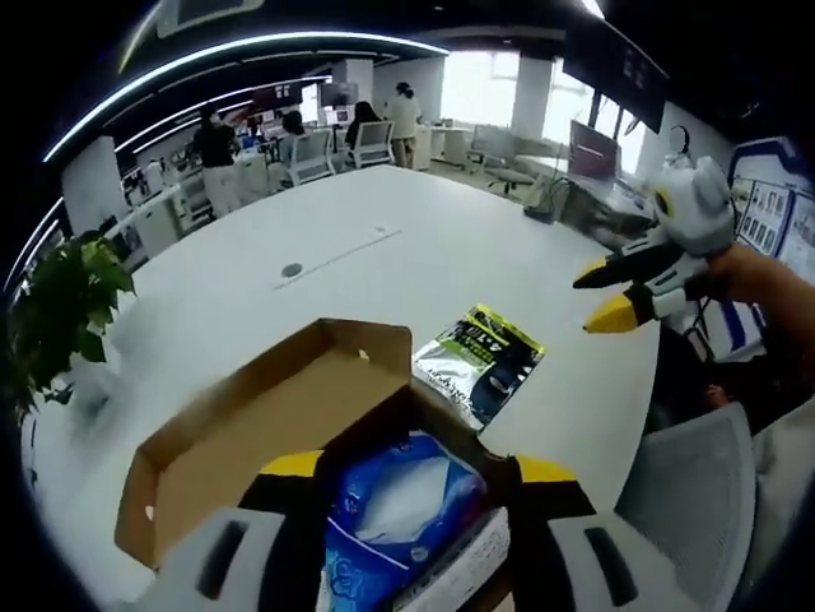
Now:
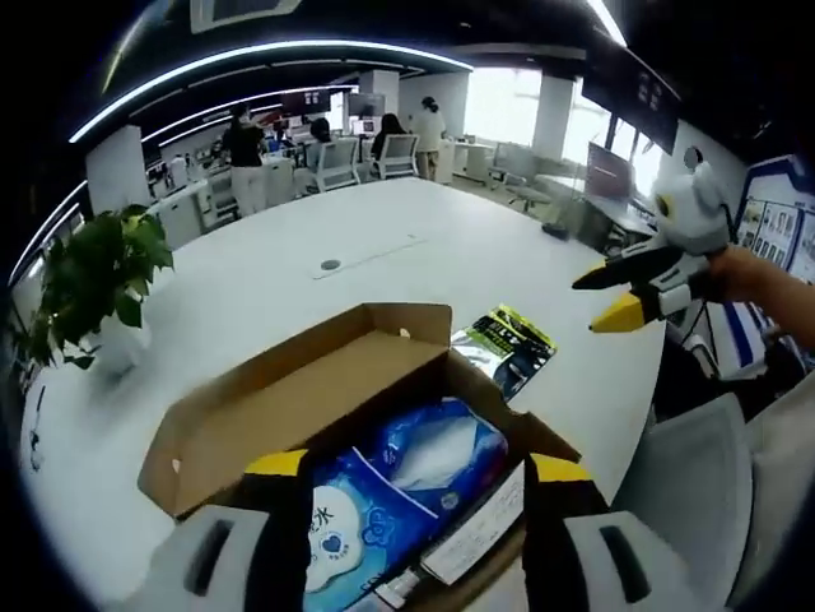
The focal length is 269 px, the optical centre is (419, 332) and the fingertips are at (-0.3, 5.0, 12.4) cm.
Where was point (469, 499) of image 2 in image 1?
[441, 549]
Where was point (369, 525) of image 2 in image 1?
[337, 577]
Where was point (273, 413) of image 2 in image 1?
[236, 449]
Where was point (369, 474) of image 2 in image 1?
[330, 527]
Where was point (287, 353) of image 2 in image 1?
[245, 380]
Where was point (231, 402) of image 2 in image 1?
[198, 437]
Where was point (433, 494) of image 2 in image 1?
[401, 547]
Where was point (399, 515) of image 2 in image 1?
[365, 569]
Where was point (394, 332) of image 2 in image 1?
[353, 352]
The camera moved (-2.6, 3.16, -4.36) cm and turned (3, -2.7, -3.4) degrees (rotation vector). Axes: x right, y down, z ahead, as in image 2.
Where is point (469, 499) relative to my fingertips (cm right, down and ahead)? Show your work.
In image 1: (441, 549)
Lens distortion: too large to triangulate
Depth by eye: about 17.9 cm
Right of the camera: about 3.9 cm
Down from the camera: about 13.0 cm
Offset = (right, down, depth) - fingertips = (3.9, 13.0, 17.9) - (-0.3, 5.0, 12.4) = (4.2, 8.0, 5.5) cm
Between the fingers? no
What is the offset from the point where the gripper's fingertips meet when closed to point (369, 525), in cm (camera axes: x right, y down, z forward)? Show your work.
In image 1: (337, 577)
Lens distortion: too large to triangulate
Depth by eye: about 16.3 cm
Right of the camera: about -3.8 cm
Down from the camera: about 14.6 cm
Offset = (right, down, depth) - fingertips = (-3.8, 14.6, 16.3) - (-0.3, 5.0, 12.4) = (-3.5, 9.6, 3.9) cm
Between the fingers? no
